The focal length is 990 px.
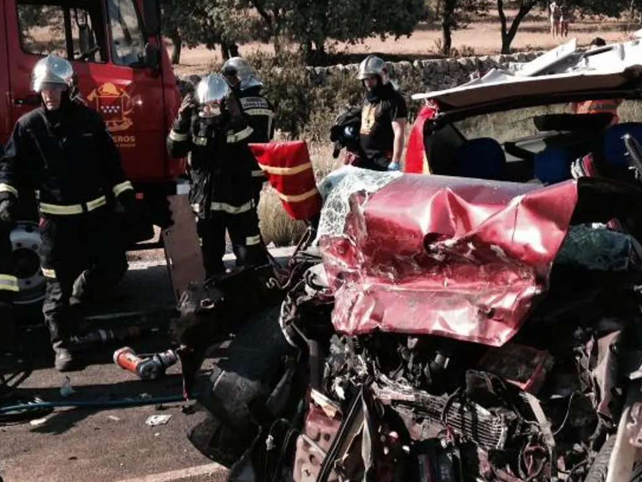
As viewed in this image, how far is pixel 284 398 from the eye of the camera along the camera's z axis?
344 cm

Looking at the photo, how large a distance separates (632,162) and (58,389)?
136 inches

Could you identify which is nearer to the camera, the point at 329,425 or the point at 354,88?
the point at 329,425

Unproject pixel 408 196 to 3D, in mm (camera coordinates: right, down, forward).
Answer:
(271, -136, 3042)

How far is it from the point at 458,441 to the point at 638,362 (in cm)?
61

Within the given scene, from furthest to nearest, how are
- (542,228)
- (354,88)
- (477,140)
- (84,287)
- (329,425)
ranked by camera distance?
1. (354,88)
2. (84,287)
3. (477,140)
4. (329,425)
5. (542,228)

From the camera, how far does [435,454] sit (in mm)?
2930

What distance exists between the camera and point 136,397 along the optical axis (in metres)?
5.53

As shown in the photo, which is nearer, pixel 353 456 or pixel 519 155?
pixel 353 456

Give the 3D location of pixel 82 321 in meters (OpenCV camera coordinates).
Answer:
(-1.61, 0.54, 6.73)

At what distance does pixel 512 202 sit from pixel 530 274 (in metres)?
0.22

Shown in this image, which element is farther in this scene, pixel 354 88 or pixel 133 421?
pixel 354 88

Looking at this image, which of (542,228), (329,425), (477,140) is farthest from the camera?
(477,140)

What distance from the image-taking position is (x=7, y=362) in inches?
246

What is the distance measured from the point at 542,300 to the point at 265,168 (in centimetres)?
118

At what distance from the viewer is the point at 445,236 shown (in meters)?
2.87

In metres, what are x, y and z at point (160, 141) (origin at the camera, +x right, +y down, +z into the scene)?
(-1.19, -0.74, 7.36)

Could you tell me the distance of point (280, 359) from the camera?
347cm

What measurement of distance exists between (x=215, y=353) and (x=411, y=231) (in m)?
3.42

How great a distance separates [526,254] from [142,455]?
2.67 m

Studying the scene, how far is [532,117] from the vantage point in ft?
16.5

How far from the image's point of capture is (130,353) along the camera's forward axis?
550 cm

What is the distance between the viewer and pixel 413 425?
9.96ft
